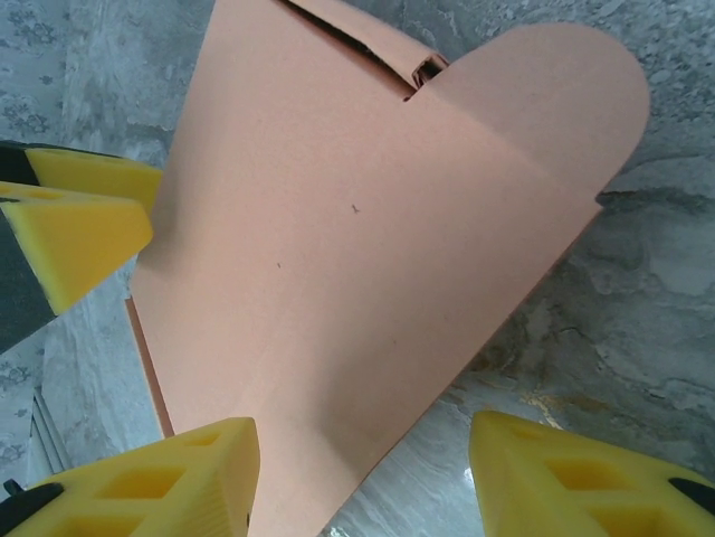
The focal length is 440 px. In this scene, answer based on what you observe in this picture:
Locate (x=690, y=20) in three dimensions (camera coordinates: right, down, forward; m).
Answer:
(0.065, -0.049, 0.085)

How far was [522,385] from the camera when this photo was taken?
10.7 centimetres

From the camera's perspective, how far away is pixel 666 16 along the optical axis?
0.088 m

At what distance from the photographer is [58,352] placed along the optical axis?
19.99 inches

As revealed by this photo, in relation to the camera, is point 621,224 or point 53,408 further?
point 53,408

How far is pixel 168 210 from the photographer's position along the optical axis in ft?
0.543

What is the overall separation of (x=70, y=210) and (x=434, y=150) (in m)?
0.110

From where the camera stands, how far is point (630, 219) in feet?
0.299

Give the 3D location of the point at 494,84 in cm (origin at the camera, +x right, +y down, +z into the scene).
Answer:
(2.7, -3.7, 8.6)

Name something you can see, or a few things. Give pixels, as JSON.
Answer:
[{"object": "box", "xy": [358, 246]}]

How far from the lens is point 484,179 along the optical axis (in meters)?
0.084

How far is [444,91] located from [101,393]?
1.313ft

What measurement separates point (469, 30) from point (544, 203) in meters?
0.070

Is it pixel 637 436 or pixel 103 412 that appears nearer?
pixel 637 436

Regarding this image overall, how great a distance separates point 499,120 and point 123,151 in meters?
0.351

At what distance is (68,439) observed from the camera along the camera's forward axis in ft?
1.494

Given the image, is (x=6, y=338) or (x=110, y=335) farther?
(x=110, y=335)

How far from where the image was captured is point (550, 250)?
3.02 inches
